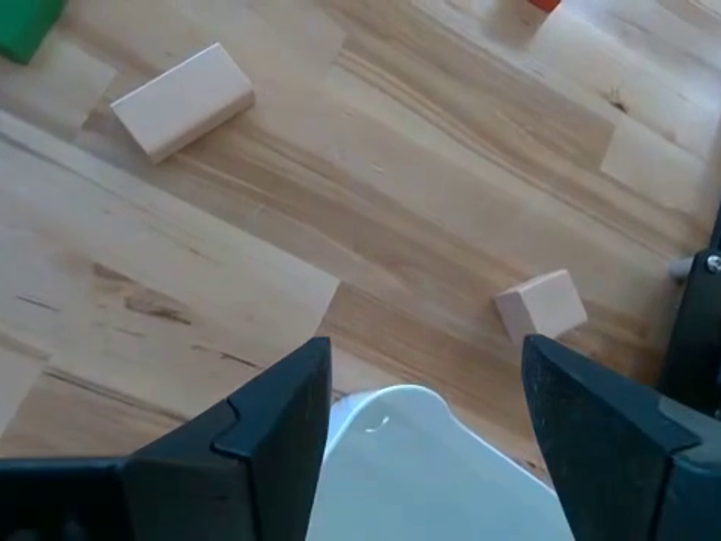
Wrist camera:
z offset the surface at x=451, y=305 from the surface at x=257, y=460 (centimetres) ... 20.4
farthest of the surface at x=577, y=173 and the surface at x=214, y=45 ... surface at x=577, y=173
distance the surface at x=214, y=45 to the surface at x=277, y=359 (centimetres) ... 16.1
